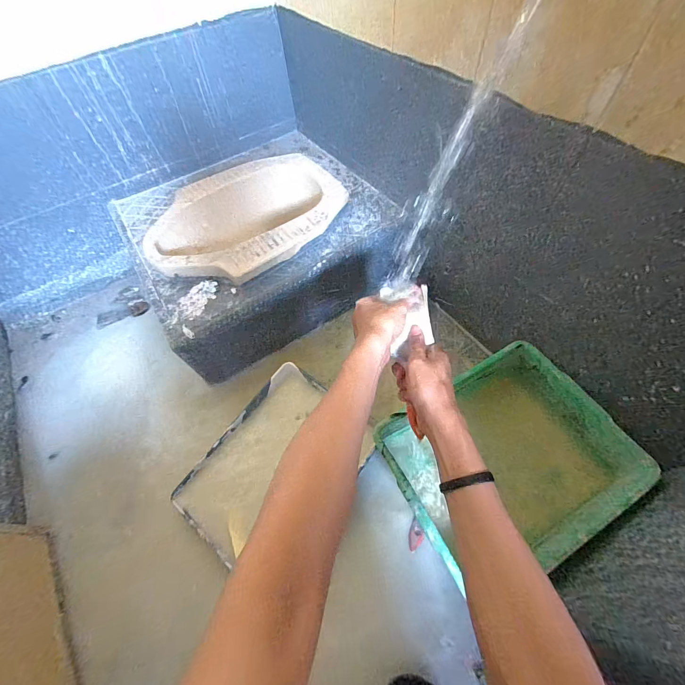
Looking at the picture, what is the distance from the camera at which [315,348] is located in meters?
0.86

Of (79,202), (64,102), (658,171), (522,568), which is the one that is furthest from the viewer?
(79,202)

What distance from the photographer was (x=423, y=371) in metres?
0.39

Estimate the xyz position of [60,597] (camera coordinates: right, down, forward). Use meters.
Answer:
(-0.501, 0.452, 0.567)

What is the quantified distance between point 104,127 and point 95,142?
0.05 meters

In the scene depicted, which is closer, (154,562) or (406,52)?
(406,52)

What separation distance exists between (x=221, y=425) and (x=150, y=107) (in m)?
0.84

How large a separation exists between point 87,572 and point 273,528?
25.47 inches

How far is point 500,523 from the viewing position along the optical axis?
307mm

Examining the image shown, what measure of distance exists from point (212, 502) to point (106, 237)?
2.866 ft

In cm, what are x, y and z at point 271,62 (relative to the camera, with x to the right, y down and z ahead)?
(-19.9, -78.5, 89.8)

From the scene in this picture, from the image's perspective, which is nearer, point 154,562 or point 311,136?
point 154,562

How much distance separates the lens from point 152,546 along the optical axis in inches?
25.67

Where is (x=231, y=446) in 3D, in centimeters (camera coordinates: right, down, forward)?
(-23.7, 22.2, 68.1)

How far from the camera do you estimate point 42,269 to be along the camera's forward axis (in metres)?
0.96

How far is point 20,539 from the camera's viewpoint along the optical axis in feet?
1.88

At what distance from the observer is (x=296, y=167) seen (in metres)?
0.84

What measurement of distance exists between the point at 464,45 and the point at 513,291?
417 millimetres

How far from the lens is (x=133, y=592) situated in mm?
606

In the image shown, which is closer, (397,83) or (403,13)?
(403,13)

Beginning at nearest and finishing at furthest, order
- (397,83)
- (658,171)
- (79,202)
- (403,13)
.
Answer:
(658,171) < (403,13) < (397,83) < (79,202)

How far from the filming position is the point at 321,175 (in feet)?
2.69

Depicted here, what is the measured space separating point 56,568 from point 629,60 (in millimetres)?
1143
